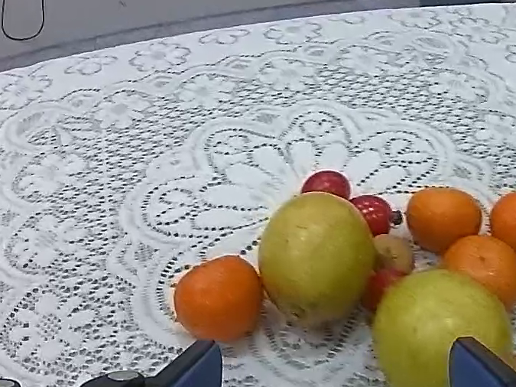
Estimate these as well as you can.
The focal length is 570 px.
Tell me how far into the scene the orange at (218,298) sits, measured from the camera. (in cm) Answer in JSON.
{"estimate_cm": 26.9}
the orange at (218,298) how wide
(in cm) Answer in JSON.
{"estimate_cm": 4.5}
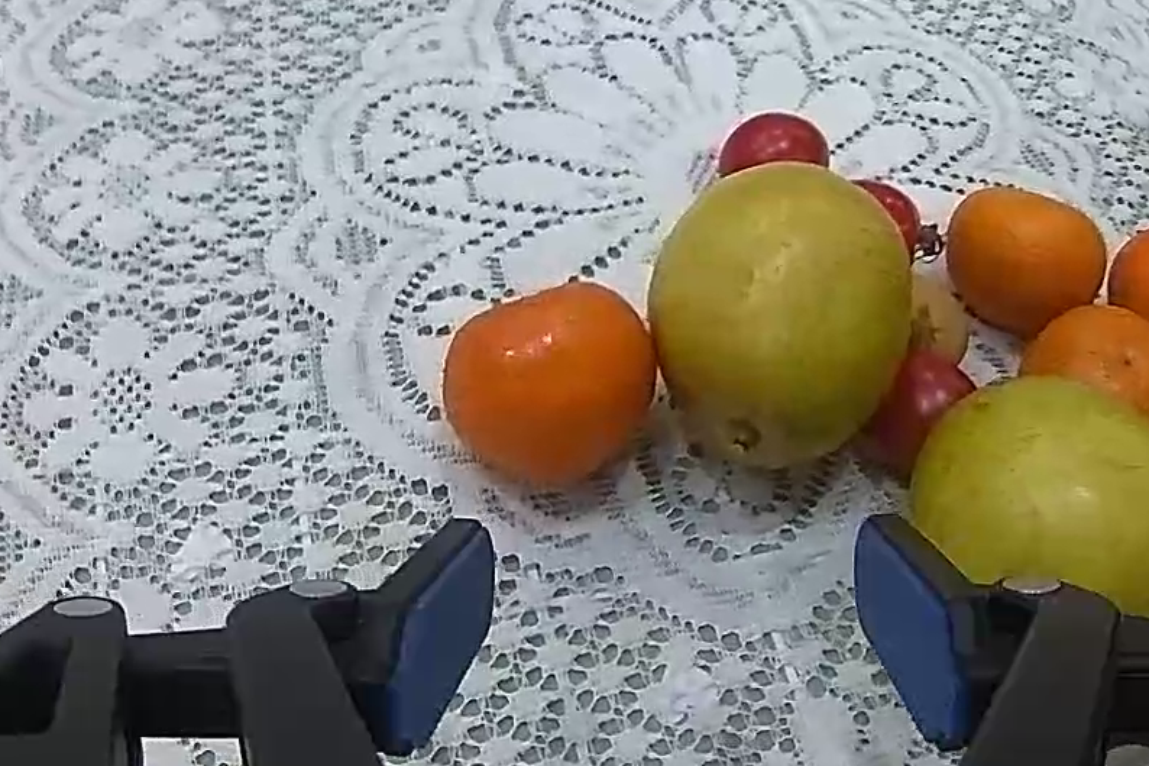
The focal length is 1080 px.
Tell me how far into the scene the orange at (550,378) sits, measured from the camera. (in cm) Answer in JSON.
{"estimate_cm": 21.7}
